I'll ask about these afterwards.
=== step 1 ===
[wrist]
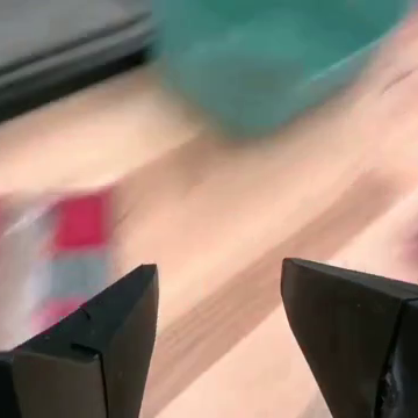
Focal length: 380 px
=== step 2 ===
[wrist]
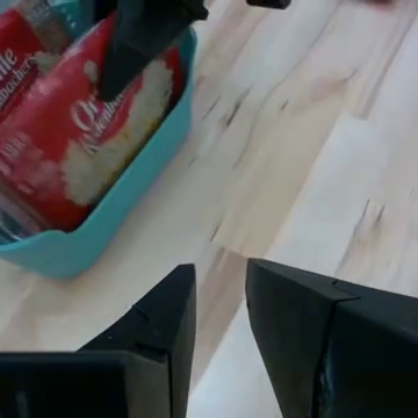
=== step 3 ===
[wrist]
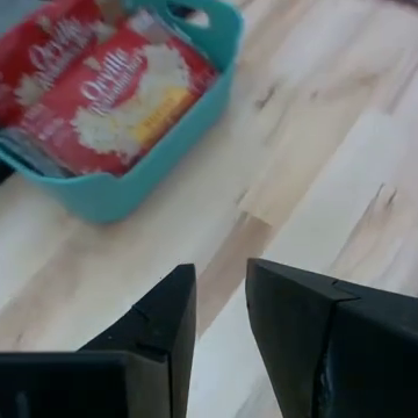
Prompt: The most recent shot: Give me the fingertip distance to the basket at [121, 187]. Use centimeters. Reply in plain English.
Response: Straight-line range from the fingertips to the basket at [121, 187]: 16.1 centimetres.

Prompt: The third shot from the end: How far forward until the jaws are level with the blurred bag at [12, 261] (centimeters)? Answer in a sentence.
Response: The forward offset of the blurred bag at [12, 261] from the gripper's fingertips along the gripper's axis is 9.4 centimetres.

